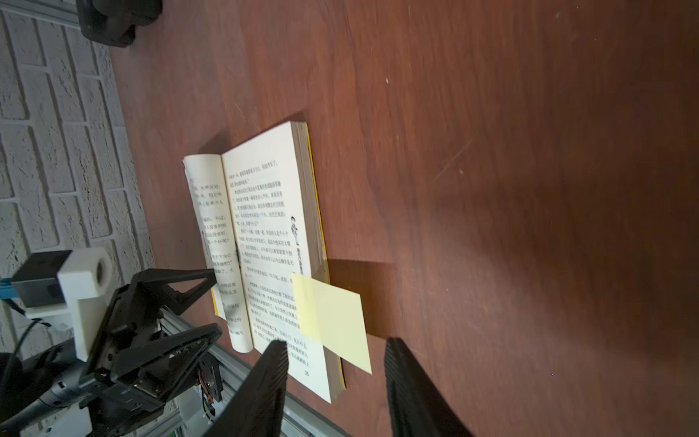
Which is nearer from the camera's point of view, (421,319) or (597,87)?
(597,87)

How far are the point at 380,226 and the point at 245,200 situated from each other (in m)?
0.149

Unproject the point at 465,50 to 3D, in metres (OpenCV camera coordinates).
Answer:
(0.059, -0.071, 0.113)

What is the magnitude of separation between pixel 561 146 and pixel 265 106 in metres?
0.205

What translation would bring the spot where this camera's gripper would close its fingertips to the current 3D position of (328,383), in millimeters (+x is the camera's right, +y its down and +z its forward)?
(-8, 81, 110)

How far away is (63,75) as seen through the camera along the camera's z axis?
0.601 meters

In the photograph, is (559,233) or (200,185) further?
(200,185)

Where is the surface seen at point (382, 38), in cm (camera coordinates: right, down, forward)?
(2.5, -9.2, 13.8)

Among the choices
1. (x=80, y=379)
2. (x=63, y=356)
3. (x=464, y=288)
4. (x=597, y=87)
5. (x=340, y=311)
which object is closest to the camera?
(x=597, y=87)

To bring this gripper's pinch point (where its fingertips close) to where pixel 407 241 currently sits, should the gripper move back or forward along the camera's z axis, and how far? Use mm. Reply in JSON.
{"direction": "forward", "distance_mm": 53}

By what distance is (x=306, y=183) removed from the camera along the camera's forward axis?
18.9 centimetres

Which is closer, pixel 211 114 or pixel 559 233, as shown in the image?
pixel 559 233

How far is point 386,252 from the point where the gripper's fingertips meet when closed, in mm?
76

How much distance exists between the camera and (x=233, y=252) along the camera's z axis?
27.6 centimetres

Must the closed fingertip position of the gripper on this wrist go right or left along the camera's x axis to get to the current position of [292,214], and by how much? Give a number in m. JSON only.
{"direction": "left", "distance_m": 0.038}

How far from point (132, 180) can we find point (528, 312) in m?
0.883

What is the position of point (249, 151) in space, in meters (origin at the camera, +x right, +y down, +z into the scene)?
(-0.081, -0.054, 0.225)

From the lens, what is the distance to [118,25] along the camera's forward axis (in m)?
0.365

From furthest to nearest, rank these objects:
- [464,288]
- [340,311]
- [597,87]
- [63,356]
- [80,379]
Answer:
1. [63,356]
2. [80,379]
3. [340,311]
4. [464,288]
5. [597,87]

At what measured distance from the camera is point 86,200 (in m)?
0.615

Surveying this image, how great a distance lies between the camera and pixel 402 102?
0.136 metres

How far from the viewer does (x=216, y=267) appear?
0.278 m

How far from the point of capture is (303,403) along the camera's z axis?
0.854ft

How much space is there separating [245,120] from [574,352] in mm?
275

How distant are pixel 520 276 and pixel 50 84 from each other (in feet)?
3.154

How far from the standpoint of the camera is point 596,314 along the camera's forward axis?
9.9 centimetres

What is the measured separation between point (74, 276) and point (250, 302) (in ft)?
0.480
